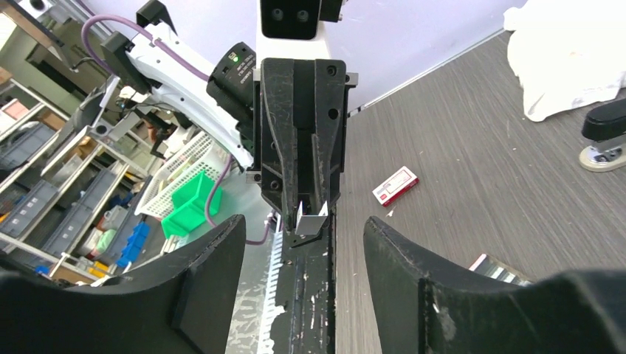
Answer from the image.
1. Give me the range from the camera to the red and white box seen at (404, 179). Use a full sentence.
The range from the camera to the red and white box seen at (404, 179) is 0.500 meters.
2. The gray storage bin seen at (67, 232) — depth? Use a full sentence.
The z-distance from the camera to the gray storage bin seen at (67, 232) is 3.341 meters.
